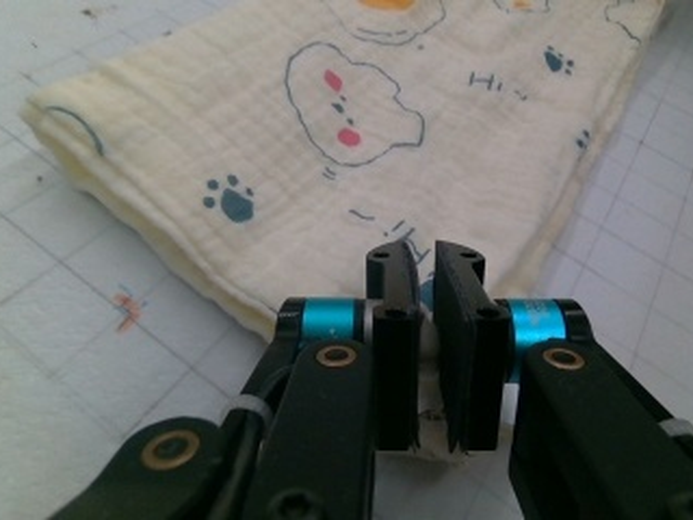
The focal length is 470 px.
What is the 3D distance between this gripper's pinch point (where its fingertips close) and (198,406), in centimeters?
5.8

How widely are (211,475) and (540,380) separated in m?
0.04

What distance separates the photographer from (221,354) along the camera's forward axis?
12.1 cm

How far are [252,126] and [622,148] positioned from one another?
0.15 metres

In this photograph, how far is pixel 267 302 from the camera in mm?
122

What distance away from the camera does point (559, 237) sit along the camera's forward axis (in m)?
0.16

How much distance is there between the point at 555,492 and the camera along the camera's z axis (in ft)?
0.20

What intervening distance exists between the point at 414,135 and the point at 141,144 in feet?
0.29

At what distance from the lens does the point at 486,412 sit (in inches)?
2.99

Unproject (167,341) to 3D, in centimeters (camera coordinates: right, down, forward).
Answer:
(-4.5, 2.0, 12.1)

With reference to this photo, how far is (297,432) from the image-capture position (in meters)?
0.06

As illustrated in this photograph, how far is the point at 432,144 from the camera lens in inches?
6.62

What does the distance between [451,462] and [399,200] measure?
79mm

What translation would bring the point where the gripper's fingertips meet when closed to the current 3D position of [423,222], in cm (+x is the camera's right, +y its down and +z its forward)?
(0.7, -1.9, 3.0)

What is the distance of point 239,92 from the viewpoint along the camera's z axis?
0.514ft

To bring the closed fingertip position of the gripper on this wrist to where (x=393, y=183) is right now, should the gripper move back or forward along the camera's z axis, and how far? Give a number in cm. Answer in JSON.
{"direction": "forward", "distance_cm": 4.3}

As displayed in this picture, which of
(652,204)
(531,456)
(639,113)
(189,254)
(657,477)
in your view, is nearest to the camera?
(657,477)

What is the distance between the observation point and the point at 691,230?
0.17 metres

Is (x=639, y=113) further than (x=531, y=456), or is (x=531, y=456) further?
(x=639, y=113)

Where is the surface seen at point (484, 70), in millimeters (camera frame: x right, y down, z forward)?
(59, -81, 196)

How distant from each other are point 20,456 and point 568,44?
256mm

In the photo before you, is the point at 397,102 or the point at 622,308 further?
the point at 397,102

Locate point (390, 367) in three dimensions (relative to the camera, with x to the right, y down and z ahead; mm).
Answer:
(7, 18, 77)

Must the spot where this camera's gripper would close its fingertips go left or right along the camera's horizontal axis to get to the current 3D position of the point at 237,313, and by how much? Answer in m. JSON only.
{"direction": "left", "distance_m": 0.045}

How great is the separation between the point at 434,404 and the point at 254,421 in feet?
0.14

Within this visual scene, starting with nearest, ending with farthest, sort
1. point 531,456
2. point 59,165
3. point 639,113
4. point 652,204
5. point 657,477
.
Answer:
point 657,477
point 531,456
point 59,165
point 652,204
point 639,113
